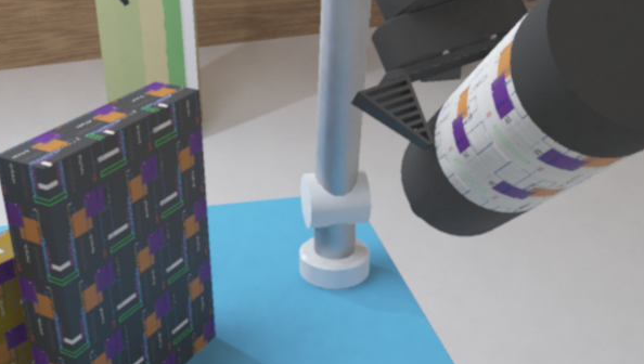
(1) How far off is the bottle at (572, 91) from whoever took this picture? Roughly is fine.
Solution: 36 cm.
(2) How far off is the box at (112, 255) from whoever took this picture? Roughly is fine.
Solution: 74 cm.
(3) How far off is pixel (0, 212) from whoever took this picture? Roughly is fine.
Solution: 267 cm.
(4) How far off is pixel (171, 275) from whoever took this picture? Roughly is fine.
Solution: 84 cm.
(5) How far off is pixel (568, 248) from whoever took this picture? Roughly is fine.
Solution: 248 cm.
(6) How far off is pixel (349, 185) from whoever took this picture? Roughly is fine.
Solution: 99 cm.
